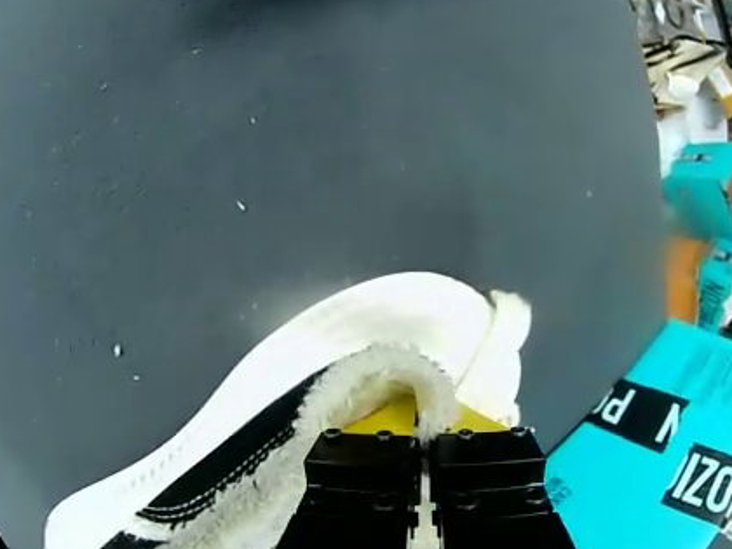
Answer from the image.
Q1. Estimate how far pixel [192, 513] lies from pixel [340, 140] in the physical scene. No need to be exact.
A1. 17 centimetres

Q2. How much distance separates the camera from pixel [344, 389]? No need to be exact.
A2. 13 centimetres

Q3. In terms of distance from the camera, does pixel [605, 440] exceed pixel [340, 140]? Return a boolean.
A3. true

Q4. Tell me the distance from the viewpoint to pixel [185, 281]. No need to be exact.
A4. 12 centimetres

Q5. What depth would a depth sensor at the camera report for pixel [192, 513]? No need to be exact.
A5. 12 centimetres

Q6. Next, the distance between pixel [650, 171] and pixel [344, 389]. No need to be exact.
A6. 27 centimetres

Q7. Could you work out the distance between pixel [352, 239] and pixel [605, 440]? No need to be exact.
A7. 26 centimetres

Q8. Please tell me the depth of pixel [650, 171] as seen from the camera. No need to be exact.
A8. 21 centimetres

